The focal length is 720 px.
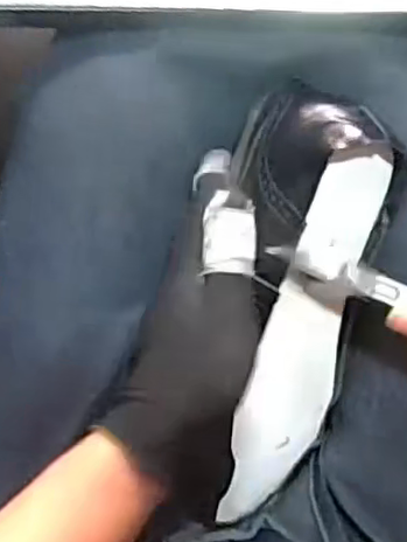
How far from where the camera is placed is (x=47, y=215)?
0.415m

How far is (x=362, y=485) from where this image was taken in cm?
42.3

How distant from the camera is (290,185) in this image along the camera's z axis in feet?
1.127

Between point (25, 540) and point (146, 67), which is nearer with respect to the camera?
point (25, 540)

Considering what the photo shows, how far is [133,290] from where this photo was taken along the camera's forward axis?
406 mm

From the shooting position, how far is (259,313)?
0.362 metres

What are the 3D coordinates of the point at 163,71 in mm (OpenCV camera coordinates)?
(-22, -109, 382)

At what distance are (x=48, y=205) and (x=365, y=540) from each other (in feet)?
0.861

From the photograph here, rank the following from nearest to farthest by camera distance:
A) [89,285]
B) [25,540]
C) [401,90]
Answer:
[25,540] < [401,90] < [89,285]

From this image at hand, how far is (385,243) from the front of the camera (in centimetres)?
38.6

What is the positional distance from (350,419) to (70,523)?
0.562 feet

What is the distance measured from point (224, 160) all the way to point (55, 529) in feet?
0.689

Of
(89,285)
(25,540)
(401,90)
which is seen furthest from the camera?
(89,285)

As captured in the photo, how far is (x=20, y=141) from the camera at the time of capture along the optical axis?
408mm

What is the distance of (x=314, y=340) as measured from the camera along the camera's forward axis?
0.412m

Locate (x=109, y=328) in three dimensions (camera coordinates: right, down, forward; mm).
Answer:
(-53, 32, 413)

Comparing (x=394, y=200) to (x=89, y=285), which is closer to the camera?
(x=394, y=200)

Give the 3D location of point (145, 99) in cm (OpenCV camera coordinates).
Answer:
(-3.2, -9.4, 38.5)

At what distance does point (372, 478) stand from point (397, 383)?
5.7 centimetres

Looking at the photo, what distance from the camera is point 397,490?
420 mm

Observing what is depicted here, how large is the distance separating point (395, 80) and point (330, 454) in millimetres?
220

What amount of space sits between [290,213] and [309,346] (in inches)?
3.89
